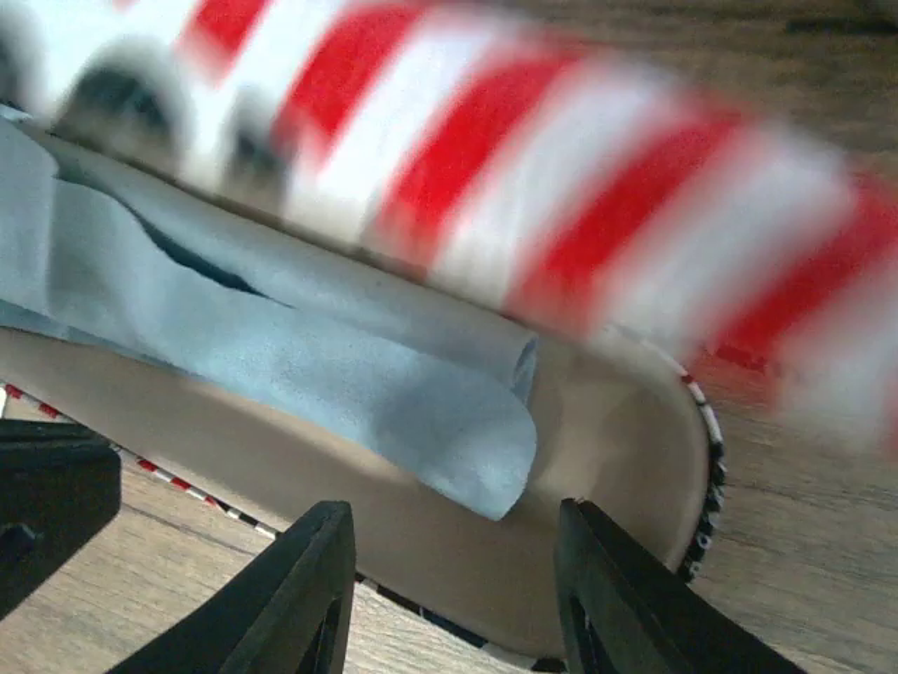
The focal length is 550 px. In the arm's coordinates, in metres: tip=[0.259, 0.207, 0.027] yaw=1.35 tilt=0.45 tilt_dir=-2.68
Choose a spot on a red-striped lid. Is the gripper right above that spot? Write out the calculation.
Red-striped lid: pixel (561, 169)
Going straight down, the gripper lands at: (466, 518)
Offset right in the image ≈ 0.015 m
Offset up in the image ≈ 0.064 m
Image right, in the arm's axes = (cos(yaw), sin(yaw)) = (cos(1.35), sin(1.35)) = (0.219, 0.976)
Image up, in the arm's axes = (-sin(yaw), cos(yaw)) = (-0.976, 0.219)
Move = offset right × image right + offset up × image up = 0.015 × (0.219, 0.976) + 0.064 × (-0.976, 0.219) = (-0.059, 0.029) m
Goal = tip + move = (0.259, 0.207) + (-0.059, 0.029) = (0.200, 0.236) m
Distance to move = √((-0.059)² + 0.029²) = 0.066 m
Lined up (within 0.02 m)? 0.066 ≥ 0.02, so no
